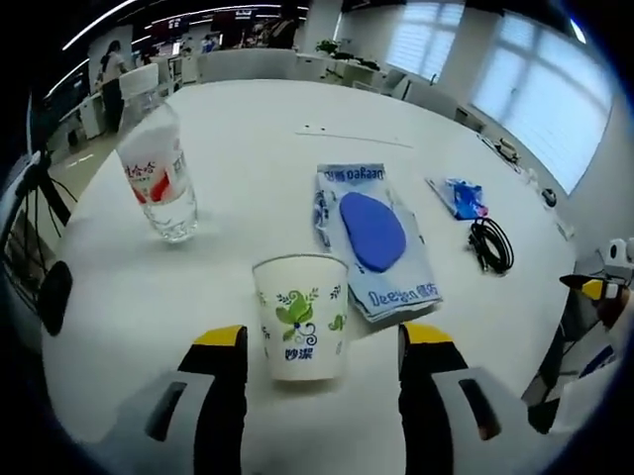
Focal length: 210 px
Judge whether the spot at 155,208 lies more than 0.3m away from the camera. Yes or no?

No

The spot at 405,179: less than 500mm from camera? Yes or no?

Yes

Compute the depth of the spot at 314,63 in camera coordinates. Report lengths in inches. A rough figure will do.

Approx. 88in

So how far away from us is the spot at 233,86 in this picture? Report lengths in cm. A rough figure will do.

Approx. 59cm

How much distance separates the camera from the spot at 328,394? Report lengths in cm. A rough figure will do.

Approx. 13cm

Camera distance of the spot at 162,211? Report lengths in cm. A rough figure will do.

Approx. 15cm

